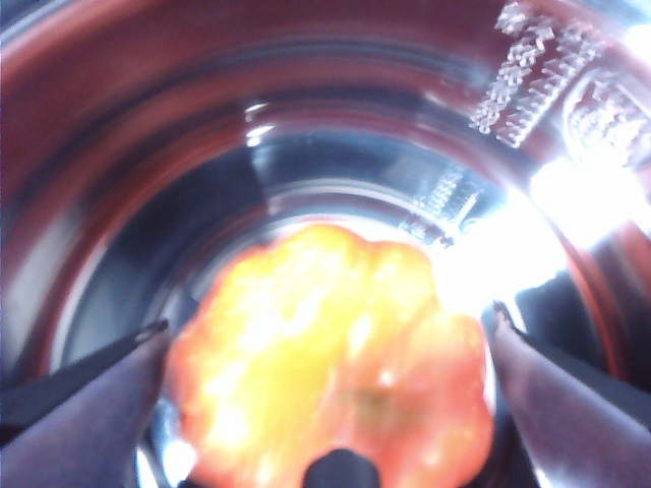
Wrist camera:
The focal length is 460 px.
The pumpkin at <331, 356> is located 1.1 in from the end effector's fingertips.
